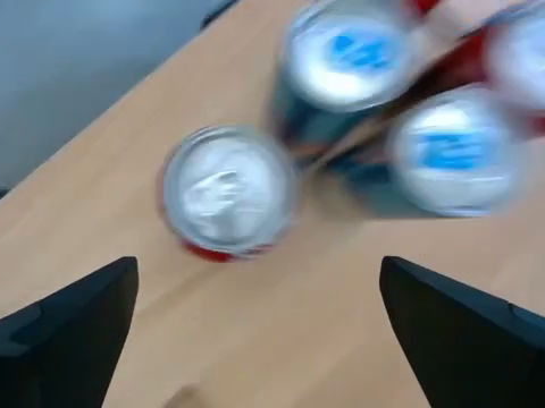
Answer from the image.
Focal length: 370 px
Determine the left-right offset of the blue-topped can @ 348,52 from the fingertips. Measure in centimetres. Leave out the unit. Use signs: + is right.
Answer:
3.9
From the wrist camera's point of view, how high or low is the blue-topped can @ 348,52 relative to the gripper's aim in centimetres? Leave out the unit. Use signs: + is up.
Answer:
6.4
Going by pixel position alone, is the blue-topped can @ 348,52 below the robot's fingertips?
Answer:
no
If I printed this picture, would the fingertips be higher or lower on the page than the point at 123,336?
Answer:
higher
